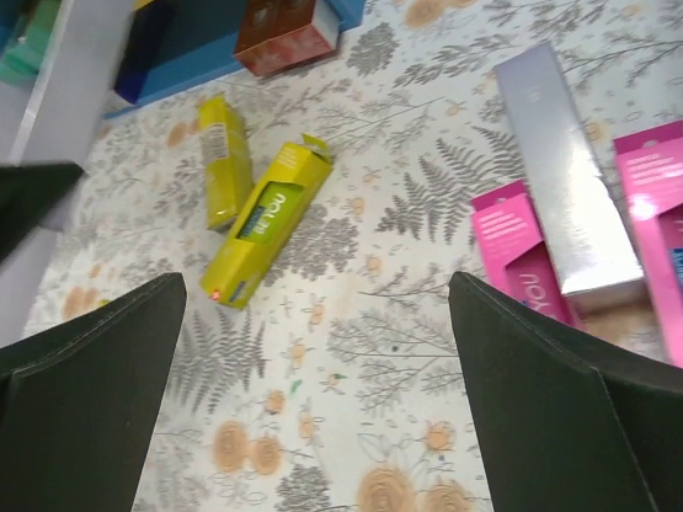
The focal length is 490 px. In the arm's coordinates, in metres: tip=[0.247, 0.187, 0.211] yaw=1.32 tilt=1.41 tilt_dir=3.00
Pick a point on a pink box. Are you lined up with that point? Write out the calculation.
Pink box: pixel (517, 261)
Going straight down, the gripper lands at: (510, 385)
Gap right in the image: about 0.025 m
Gap up in the image: about 0.062 m
Image right, in the arm's axes = (cos(yaw), sin(yaw)) = (cos(1.32), sin(1.32)) = (0.248, 0.969)
Image up, in the arm's axes = (-sin(yaw), cos(yaw)) = (-0.969, 0.248)
Move = gap right * image right + gap up * image up = 0.025 * (0.248, 0.969) + 0.062 * (-0.969, 0.248) = (-0.054, 0.040) m
Goal = tip + move = (0.247, 0.187) + (-0.054, 0.040) = (0.193, 0.227) m
Length of the move = sqrt((-0.054)^2 + 0.040^2) = 0.067 m
Lined up (within 0.02 m)? 0.067 >= 0.02, so no
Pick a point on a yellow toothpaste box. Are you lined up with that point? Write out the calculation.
Yellow toothpaste box: pixel (224, 143)
Going straight down, the gripper lands at: (510, 385)
Gap right in the image: about -0.234 m
Gap up in the image: about 0.262 m
Image right, in the arm's axes = (cos(yaw), sin(yaw)) = (cos(1.32), sin(1.32)) = (0.248, 0.969)
Image up, in the arm's axes = (-sin(yaw), cos(yaw)) = (-0.969, 0.248)
Move = gap right * image right + gap up * image up = -0.234 * (0.248, 0.969) + 0.262 * (-0.969, 0.248) = (-0.312, -0.162) m
Goal = tip + move = (0.247, 0.187) + (-0.312, -0.162) = (-0.065, 0.025) m
Length of the move = sqrt((-0.312)^2 + (-0.162)^2) = 0.352 m
Lined up (within 0.02 m)? 0.352 >= 0.02, so no
